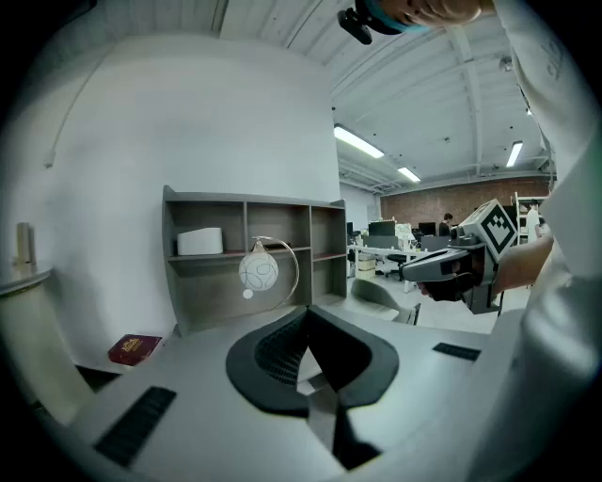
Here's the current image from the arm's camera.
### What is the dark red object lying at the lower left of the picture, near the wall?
A dark red book or booklet

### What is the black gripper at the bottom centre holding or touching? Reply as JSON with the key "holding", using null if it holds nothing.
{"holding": null}

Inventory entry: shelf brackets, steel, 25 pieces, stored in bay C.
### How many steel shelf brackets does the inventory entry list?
The entry lists 25 pieces.

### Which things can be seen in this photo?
There is a desk with a grey shelf unit, a white box, a hanging round ornament or lamp, a dark red booklet, a chair, ceiling lights and a cube with a black-and-white marker.

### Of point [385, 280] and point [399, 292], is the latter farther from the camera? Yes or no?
No.

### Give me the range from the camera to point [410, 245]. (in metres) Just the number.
2.05

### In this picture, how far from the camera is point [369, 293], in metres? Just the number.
0.78

